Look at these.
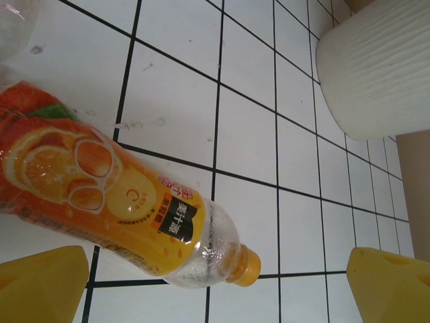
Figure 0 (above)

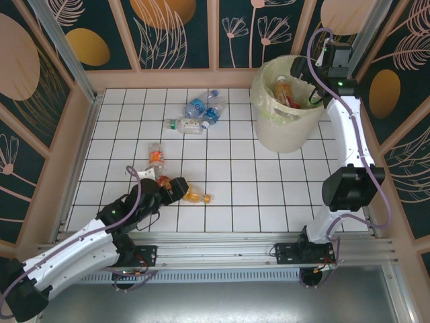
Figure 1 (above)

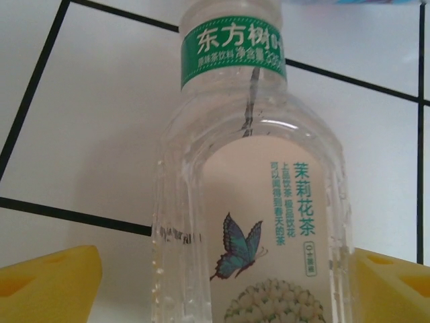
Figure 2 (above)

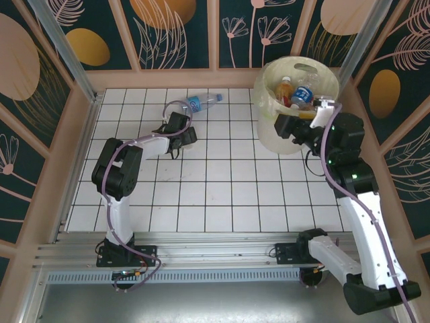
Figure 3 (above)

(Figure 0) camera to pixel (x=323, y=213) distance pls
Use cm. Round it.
roughly 38 cm
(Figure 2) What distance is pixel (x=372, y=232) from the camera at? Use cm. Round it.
roughly 13 cm
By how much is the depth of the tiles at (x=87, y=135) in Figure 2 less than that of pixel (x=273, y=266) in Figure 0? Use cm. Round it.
17 cm
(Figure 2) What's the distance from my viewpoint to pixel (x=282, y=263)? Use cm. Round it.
roughly 6 cm
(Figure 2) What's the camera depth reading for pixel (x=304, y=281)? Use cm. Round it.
roughly 6 cm
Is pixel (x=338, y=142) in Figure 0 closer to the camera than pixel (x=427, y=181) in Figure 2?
no
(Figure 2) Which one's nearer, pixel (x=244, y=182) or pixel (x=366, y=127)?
pixel (x=244, y=182)
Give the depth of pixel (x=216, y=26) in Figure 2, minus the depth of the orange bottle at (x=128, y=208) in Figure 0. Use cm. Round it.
-5 cm
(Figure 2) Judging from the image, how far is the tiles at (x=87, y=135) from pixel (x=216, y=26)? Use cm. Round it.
roughly 7 cm
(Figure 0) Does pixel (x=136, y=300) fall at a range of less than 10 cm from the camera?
no
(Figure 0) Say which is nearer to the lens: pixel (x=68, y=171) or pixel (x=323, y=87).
pixel (x=68, y=171)
